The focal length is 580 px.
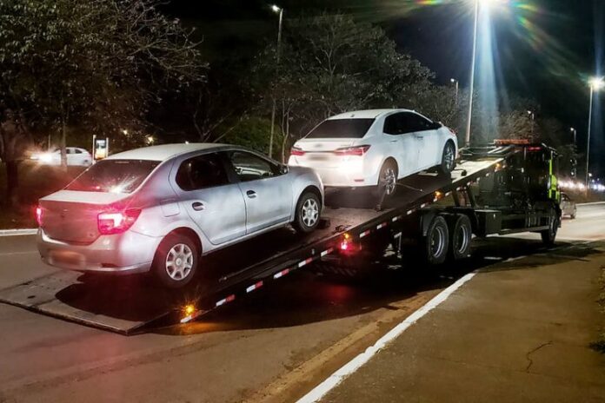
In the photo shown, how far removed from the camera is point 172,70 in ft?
50.9

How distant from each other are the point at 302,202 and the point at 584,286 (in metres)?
4.64

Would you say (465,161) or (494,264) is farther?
(465,161)

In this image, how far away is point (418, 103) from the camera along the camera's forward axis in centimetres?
3262

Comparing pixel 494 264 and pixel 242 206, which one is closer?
pixel 242 206

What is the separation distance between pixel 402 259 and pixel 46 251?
20.9 ft

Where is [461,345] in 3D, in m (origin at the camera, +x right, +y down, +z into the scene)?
(1.59, 1.44, 5.78)

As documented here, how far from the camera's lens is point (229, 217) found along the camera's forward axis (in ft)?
22.8

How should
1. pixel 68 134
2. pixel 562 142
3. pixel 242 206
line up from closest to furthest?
pixel 242 206 < pixel 68 134 < pixel 562 142

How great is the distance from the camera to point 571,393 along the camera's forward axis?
4629 millimetres

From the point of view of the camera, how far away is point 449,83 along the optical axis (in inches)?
1593

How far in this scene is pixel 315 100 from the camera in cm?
2778

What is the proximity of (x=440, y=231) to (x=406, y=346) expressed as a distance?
586cm

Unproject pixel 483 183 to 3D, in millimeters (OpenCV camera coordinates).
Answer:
(4625, -455, 14680)

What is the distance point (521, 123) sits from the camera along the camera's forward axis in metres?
44.8

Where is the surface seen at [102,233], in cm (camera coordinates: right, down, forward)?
(-209, 33, 599)

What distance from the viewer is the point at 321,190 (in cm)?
863

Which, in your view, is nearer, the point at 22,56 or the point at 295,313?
the point at 295,313

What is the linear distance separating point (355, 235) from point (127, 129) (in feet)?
40.4

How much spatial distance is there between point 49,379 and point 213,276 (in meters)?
2.20

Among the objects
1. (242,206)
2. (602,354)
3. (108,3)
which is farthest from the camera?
(108,3)

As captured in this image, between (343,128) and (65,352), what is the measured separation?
6.08 m

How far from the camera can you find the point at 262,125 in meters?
34.1
